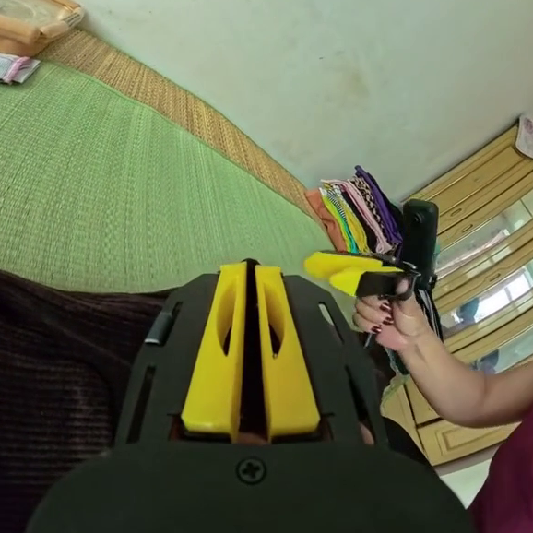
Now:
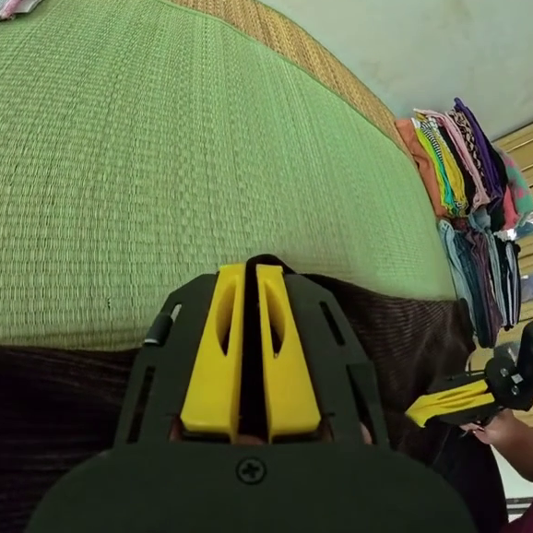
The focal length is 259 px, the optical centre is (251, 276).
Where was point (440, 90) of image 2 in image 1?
[342, 161]
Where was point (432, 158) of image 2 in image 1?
[338, 219]
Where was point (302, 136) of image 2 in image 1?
[204, 198]
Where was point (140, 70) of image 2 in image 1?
[90, 143]
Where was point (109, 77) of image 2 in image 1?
[69, 145]
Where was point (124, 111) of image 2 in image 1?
[76, 168]
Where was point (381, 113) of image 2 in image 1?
[290, 185]
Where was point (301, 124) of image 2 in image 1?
[204, 190]
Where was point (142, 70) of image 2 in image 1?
[91, 143]
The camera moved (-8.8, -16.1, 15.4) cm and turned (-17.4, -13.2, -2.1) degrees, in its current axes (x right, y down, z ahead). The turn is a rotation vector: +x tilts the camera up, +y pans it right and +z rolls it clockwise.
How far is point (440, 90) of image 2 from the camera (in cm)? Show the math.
In image 1: (342, 161)
Lens distortion: too large to triangulate
Depth ≈ 131.3 cm
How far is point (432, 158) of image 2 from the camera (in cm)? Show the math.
In image 1: (338, 219)
Lens distortion: too large to triangulate
Depth ≈ 133.2 cm
